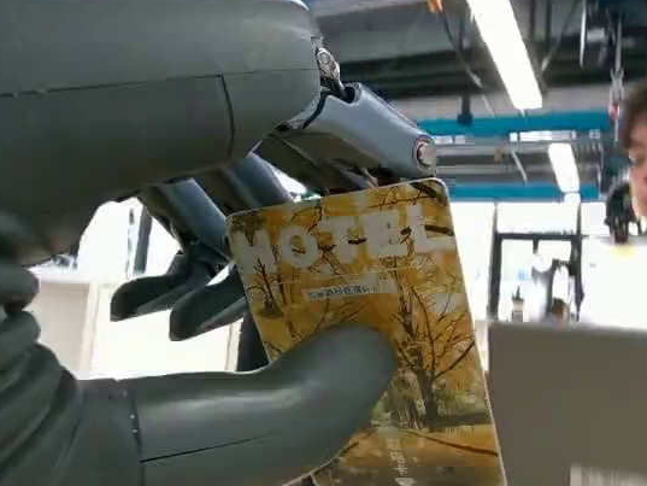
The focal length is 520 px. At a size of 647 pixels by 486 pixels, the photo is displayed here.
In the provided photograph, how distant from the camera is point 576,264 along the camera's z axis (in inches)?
66.24

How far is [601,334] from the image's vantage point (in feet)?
0.659

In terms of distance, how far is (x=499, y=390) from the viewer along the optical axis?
22.8 centimetres

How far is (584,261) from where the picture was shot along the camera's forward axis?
5.460ft
